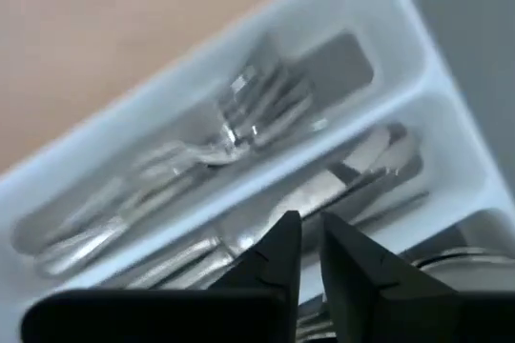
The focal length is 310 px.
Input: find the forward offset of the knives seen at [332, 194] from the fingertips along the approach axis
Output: 2.4 inches
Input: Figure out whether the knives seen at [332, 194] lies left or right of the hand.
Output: Right
